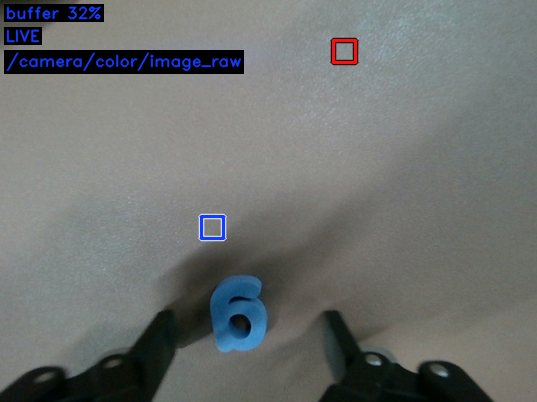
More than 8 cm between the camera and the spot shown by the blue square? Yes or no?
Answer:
Yes.
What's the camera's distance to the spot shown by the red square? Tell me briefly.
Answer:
Looks like 13.1 cm.
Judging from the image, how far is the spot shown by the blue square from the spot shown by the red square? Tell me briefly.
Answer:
Just about 9.2 cm.
